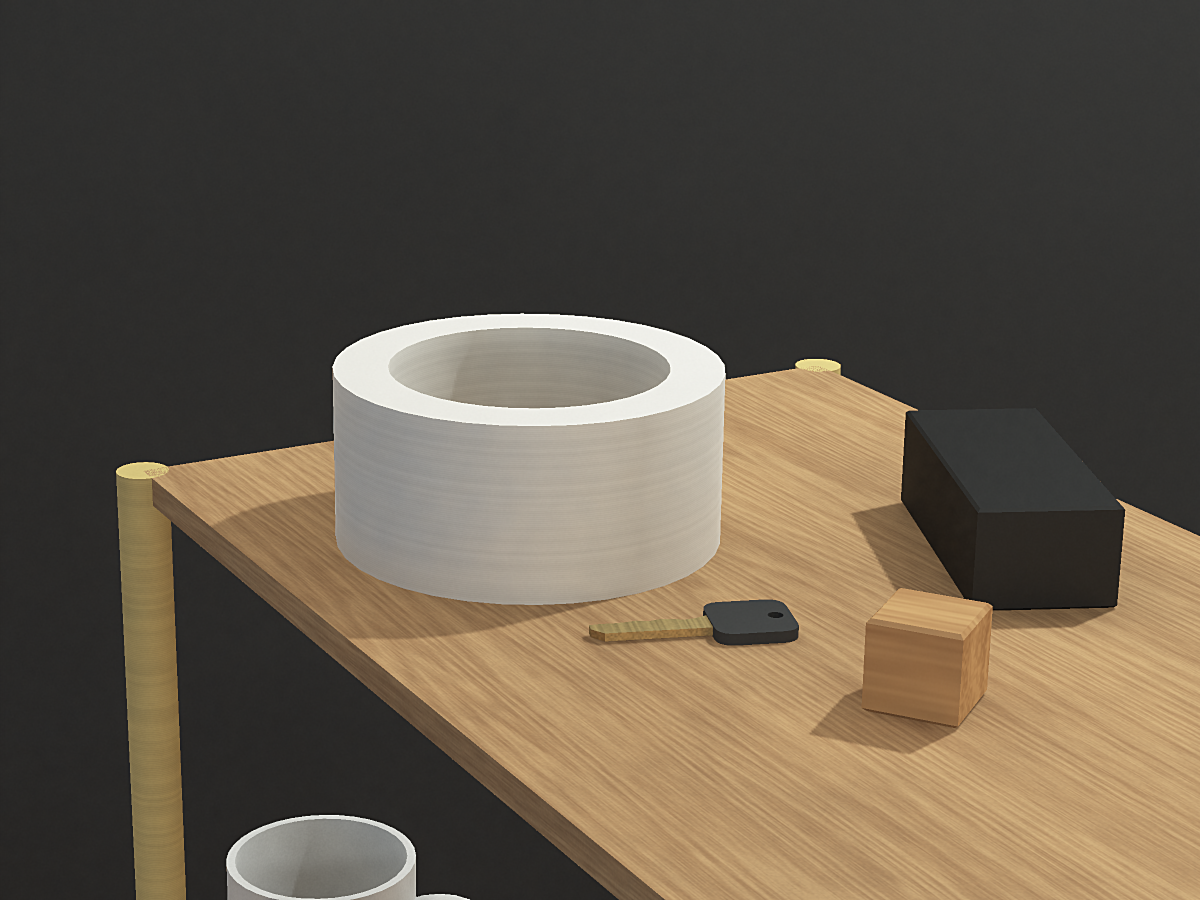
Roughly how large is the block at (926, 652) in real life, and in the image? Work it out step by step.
Physical size ~ 3.0 cm
Edges: (915, 719), (937, 594)
Size in the image = sqrt((937 - 915)**2 + (719 - 594)**2) = 127 px
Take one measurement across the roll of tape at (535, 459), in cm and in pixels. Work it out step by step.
Physical size ~ 10.3 cm
Edges: (334, 459), (722, 459)
Size in the image = 722 - 334 = 388 px
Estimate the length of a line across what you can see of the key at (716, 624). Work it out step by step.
Physical size ~ 5.2 cm
Edges: (589, 631), (795, 620)
Size in the image = sqrt((795 - 589)**2 + (631 - 620)**2) = 206 px
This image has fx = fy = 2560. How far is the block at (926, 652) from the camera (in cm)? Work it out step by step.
Distance from the camera = focal length * physical size / size in the image = 2560 * 3.0 / 127 = 60.5 cm
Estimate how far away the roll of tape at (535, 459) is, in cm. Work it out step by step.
Distance from the camera = focal length * physical size / size in the image = 2560 * 10.3 / 388 = 68.0 cm
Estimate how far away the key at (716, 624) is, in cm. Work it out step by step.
Distance from the camera = focal length * physical size / size in the image = 2560 * 5.2 / 206 = 64.6 cm
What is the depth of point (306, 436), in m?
1.25
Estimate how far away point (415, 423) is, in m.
0.65
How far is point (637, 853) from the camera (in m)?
0.53
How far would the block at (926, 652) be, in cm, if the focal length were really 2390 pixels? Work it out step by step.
Distance from the camera = focal length * physical size / size in the image = 2390 * 3.0 / 127 = 56.5 cm
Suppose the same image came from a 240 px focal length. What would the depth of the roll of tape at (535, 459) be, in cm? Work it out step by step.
Distance from the camera = focal length * physical size / size in the image = 240 * 10.3 / 388 = 6.4 cm
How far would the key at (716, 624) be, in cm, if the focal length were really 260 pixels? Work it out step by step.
Distance from the camera = focal length * physical size / size in the image = 260 * 5.2 / 206 = 6.6 cm
